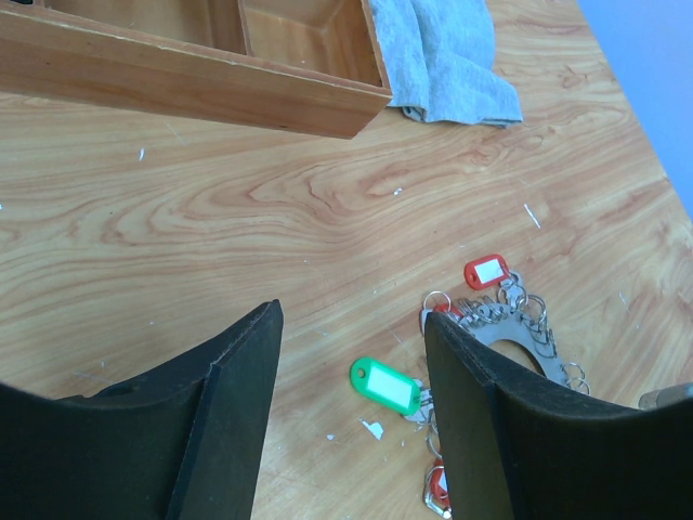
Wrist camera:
Would moving right or moving left take the gripper away from the green tag at (387, 386)?
Options: right | left
left
Relative to the gripper, is the red tag at (486, 270) on the right?
Options: Yes | No
Yes
Image question: is the red tag at (486, 270) up or down from the green tag at (387, 386)?
Options: up | down
up
